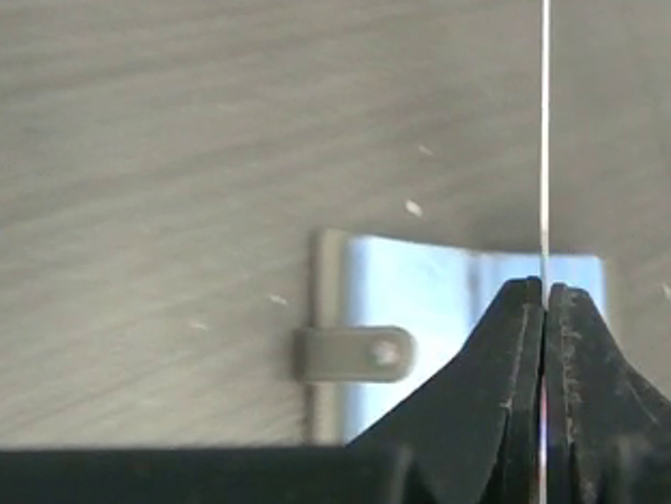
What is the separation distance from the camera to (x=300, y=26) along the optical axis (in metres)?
0.41

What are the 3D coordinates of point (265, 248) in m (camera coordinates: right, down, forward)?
(-0.025, -0.002, 0.384)

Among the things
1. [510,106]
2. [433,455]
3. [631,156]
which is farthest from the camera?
[631,156]

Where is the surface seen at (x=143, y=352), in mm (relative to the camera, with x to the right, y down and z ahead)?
(-65, 34, 354)

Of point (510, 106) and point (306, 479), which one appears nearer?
point (306, 479)

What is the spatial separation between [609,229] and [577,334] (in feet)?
1.34

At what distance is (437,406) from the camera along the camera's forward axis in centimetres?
9.3

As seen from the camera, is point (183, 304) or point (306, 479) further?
point (183, 304)

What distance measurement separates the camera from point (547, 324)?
120mm

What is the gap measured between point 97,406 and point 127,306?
1.36 inches

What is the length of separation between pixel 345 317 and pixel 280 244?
0.130 feet

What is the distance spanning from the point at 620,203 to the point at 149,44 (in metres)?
0.27

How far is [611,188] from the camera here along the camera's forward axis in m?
0.51

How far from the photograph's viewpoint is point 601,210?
1.629 ft

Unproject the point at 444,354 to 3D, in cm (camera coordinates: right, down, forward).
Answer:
(4.8, 4.4, 40.9)

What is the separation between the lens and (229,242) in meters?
0.38

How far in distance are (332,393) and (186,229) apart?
8.7cm

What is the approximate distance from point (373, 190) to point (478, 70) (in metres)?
0.10

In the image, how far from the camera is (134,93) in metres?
0.37

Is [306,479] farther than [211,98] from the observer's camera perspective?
No

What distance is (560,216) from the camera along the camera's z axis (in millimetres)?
479

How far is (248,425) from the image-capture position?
0.37 metres

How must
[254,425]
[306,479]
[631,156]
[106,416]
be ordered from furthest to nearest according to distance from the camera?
[631,156] > [254,425] > [106,416] > [306,479]
